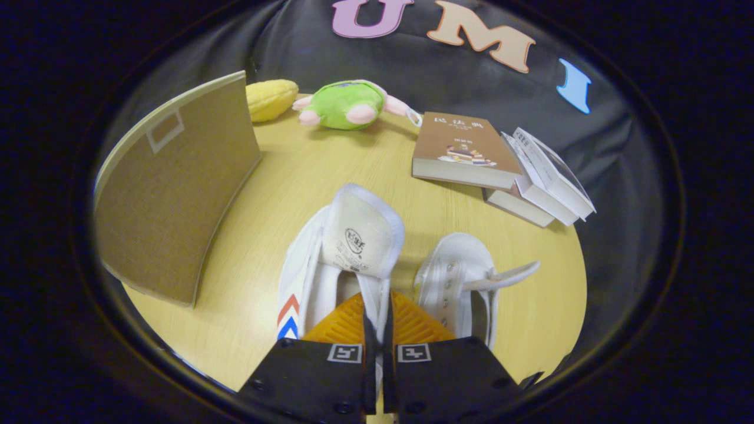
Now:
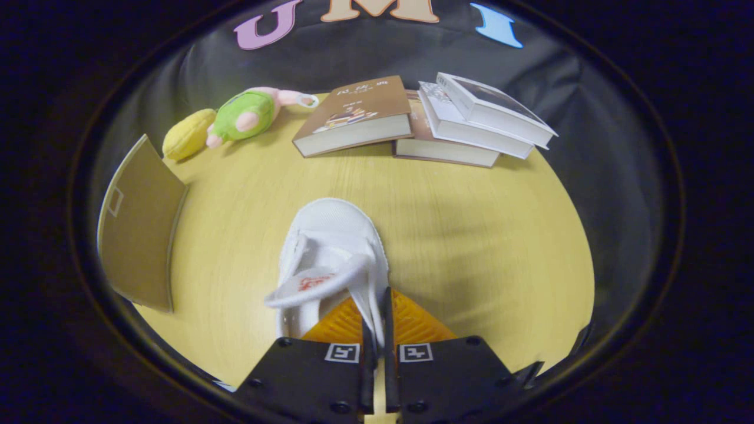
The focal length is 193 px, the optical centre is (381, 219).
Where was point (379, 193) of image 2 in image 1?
[478, 232]
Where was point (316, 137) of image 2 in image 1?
[437, 163]
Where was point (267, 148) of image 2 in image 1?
[365, 149]
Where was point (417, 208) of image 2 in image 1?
[502, 251]
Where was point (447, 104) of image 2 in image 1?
[530, 166]
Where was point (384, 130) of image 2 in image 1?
[496, 180]
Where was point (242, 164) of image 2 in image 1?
[335, 156]
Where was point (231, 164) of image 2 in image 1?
[321, 151]
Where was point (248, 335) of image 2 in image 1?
hidden
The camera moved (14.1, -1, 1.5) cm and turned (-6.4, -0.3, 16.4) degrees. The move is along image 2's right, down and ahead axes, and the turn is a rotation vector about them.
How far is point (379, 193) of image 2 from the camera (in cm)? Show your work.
Match in image 1: (478, 232)
Lens distortion: too large to triangulate
Depth ≈ 23.9 cm
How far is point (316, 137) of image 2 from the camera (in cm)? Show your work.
Match in image 1: (437, 163)
Lens distortion: too large to triangulate
Depth ≈ 23.3 cm
